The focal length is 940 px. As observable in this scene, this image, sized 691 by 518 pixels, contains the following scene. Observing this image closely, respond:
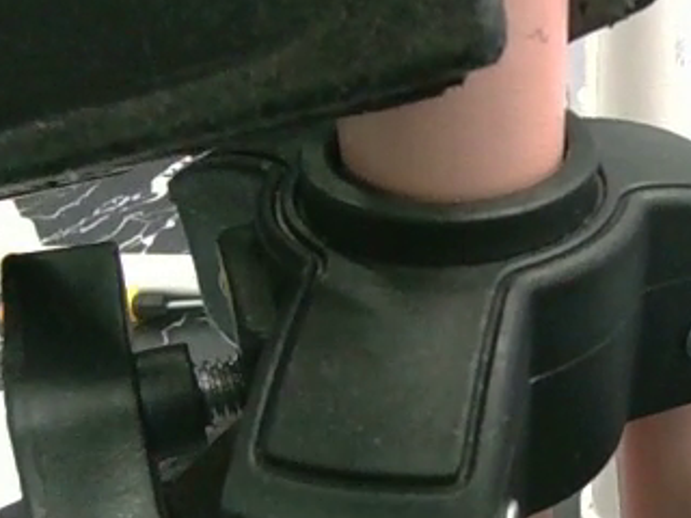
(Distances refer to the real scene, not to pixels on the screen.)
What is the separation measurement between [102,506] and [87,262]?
1.14 inches

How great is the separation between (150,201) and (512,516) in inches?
26.22

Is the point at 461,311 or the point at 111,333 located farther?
the point at 111,333

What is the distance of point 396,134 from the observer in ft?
0.242

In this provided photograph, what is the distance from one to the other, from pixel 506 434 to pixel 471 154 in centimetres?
2.2

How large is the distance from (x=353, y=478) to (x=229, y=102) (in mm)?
27

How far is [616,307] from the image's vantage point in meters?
0.079

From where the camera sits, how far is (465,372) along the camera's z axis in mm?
67

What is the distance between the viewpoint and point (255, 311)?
0.095m

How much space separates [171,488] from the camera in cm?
10.2

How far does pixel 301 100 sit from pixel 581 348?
0.106 feet

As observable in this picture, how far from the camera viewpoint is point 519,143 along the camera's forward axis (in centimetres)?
7.3

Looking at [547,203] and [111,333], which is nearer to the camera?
[547,203]

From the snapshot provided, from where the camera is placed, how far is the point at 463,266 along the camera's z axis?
7.2 cm

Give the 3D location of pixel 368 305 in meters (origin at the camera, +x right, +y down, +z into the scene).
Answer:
(0.002, 0.004, 0.072)

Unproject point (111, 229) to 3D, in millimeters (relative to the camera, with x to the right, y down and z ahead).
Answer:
(-157, -20, 695)

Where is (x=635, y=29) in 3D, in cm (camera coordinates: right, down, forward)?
(7.8, -6.3, 24.6)

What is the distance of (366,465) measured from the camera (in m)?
0.064

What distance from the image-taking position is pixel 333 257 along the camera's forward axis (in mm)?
75
